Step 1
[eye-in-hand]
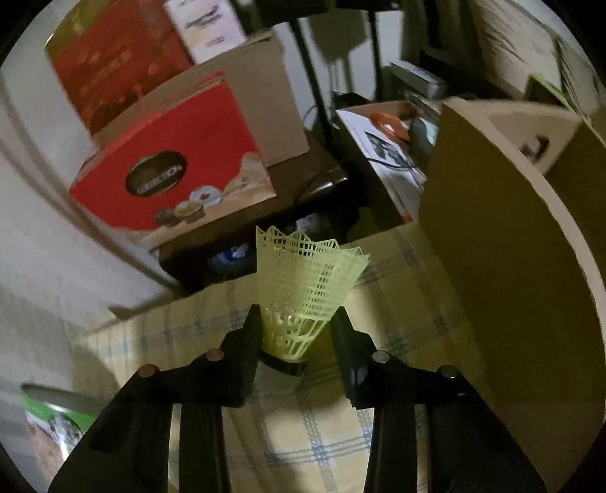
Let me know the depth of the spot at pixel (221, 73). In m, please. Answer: Approximately 0.253 meters
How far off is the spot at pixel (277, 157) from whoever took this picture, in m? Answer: Approximately 0.455 meters
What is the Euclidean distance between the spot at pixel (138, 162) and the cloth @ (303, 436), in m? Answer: Approximately 0.378 meters
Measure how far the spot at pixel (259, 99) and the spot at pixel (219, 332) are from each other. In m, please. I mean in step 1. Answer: Approximately 0.366 meters
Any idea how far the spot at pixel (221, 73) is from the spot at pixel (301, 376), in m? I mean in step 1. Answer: Approximately 0.373 meters
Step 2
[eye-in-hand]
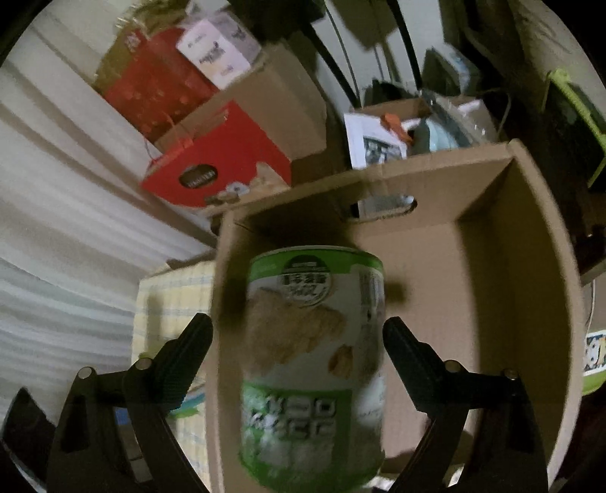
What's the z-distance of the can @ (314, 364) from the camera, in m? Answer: Approximately 0.103 meters
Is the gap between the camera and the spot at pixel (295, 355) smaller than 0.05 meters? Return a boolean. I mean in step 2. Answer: False
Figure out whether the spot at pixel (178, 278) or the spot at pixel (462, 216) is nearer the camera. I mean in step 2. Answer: The spot at pixel (462, 216)
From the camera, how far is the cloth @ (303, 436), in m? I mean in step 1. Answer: Approximately 0.101 meters
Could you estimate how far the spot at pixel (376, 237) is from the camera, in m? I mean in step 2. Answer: Approximately 0.207 meters
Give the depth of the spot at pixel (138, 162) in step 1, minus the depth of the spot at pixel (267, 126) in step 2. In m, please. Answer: -0.187 meters
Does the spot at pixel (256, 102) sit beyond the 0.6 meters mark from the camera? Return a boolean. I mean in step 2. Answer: False
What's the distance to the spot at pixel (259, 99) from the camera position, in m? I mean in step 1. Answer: Approximately 0.332 meters
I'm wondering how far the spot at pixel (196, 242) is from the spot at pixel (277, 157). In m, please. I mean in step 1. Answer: Approximately 0.236 meters
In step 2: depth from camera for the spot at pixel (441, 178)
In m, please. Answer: Approximately 0.123 meters
